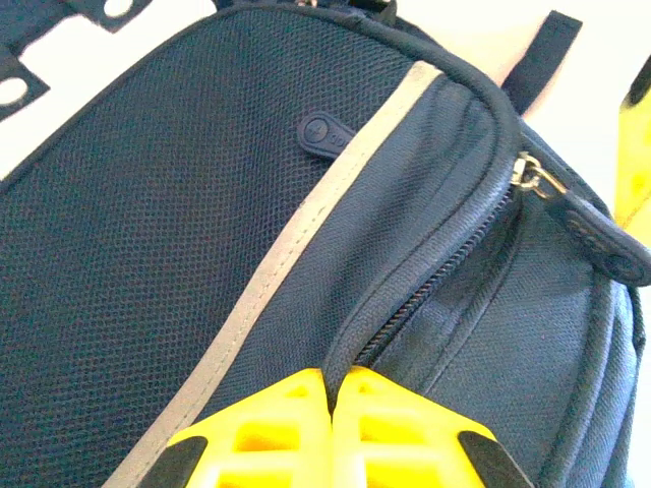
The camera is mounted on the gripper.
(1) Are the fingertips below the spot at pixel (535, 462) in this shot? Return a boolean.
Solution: false
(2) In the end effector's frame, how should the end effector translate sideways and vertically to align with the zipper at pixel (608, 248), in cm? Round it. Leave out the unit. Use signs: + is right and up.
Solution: (7, 3)
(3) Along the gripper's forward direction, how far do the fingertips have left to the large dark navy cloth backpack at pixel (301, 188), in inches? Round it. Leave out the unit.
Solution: 2
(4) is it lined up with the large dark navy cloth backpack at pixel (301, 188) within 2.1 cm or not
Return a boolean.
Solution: false
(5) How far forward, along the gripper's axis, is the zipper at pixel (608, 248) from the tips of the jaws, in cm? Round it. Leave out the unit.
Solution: 2
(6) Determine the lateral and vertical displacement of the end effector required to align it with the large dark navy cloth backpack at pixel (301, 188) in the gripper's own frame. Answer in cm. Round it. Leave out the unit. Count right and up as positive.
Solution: (-1, 4)
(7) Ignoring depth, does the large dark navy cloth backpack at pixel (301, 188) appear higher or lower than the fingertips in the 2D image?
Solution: higher
